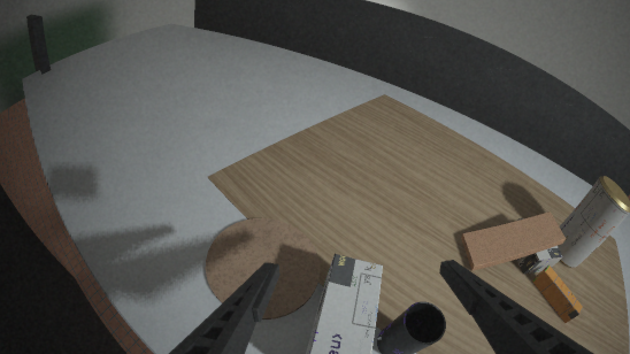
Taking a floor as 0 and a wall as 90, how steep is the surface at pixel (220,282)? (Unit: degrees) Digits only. 0
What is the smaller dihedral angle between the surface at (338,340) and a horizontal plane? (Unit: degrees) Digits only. 0
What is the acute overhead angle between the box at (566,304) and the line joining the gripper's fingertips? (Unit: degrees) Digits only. 62
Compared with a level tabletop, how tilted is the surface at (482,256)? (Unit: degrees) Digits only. 21
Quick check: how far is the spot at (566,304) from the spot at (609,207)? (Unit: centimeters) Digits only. 12.5
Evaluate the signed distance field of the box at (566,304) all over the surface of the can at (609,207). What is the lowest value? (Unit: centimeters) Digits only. 6.3
